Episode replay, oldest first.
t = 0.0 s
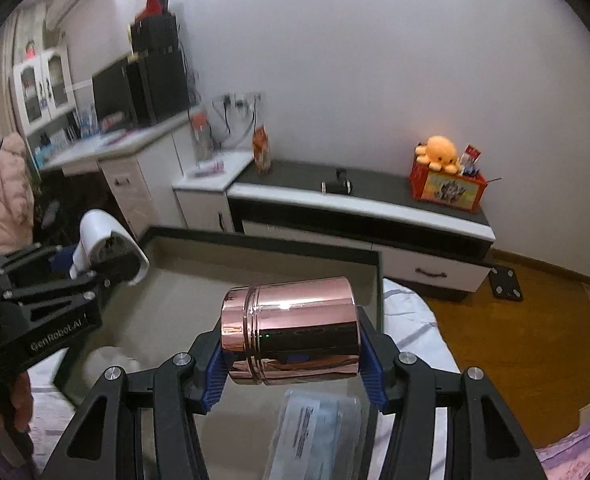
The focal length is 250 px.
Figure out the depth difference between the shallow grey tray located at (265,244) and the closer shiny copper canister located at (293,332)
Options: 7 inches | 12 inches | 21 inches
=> 7 inches
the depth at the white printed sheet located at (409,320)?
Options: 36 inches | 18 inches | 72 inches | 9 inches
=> 9 inches
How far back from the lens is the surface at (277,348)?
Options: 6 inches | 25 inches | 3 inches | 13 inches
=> 3 inches
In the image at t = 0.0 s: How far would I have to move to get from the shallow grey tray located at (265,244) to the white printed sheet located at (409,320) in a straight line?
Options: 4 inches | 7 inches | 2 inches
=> 7 inches
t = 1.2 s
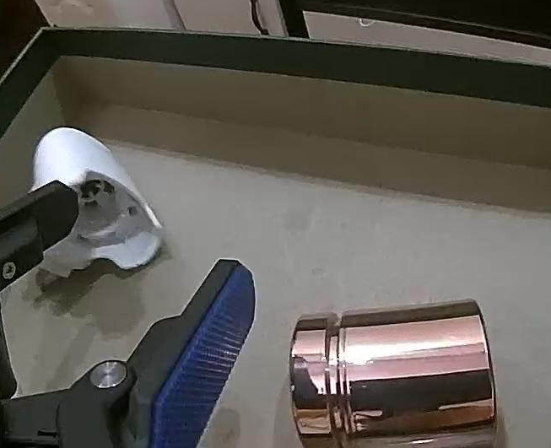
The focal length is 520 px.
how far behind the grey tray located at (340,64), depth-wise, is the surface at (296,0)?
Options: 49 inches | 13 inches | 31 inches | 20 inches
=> 31 inches
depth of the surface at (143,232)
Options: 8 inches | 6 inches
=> 8 inches
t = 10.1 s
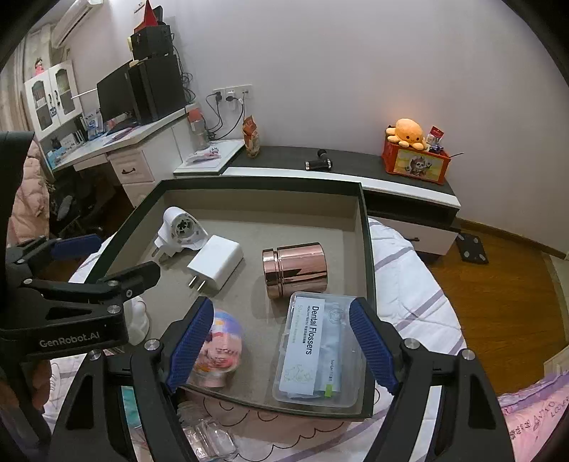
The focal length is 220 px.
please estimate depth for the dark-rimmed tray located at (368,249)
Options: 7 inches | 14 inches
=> 7 inches
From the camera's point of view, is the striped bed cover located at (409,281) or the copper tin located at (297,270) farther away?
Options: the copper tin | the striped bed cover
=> the striped bed cover
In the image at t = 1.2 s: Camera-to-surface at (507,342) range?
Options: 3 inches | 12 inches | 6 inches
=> 6 inches
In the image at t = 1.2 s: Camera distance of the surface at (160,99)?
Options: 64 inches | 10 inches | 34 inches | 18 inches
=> 10 inches
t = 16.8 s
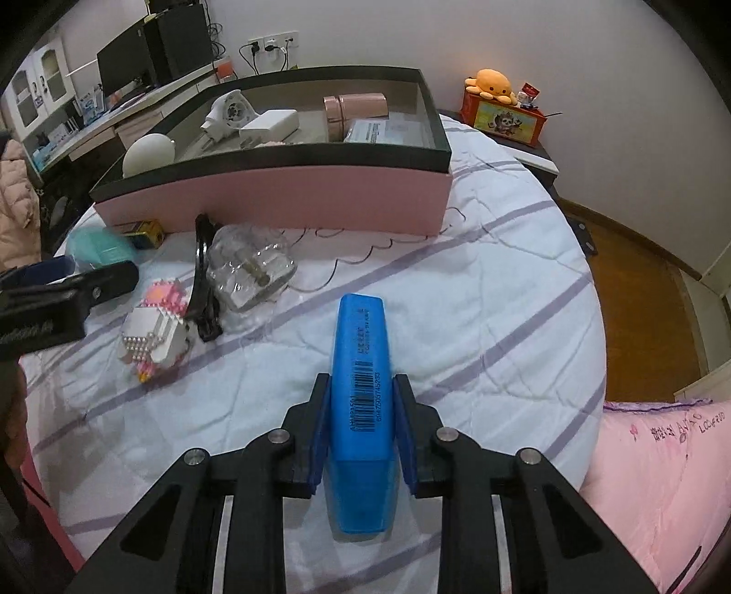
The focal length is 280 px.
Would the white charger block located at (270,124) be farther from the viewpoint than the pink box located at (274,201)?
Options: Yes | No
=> Yes
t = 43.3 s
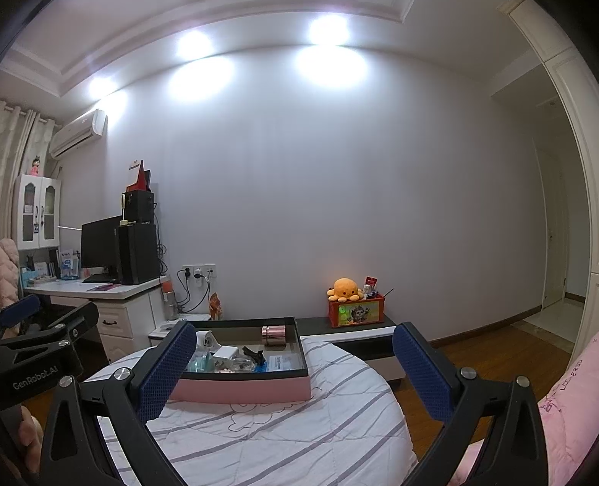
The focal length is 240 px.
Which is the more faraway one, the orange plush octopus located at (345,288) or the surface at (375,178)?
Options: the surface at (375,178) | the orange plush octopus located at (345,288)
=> the surface at (375,178)
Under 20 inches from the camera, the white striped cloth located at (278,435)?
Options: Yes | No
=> Yes
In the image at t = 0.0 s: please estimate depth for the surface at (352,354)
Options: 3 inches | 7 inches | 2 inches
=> 3 inches
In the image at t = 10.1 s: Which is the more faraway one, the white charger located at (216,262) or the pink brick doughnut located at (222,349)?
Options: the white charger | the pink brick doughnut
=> the white charger
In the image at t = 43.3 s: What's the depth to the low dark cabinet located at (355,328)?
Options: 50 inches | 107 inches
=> 50 inches
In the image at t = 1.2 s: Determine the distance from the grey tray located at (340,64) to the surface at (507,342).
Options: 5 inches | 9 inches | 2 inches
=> 5 inches
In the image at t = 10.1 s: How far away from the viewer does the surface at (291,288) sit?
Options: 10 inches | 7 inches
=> 7 inches
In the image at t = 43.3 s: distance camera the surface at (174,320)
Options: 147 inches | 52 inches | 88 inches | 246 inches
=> 52 inches
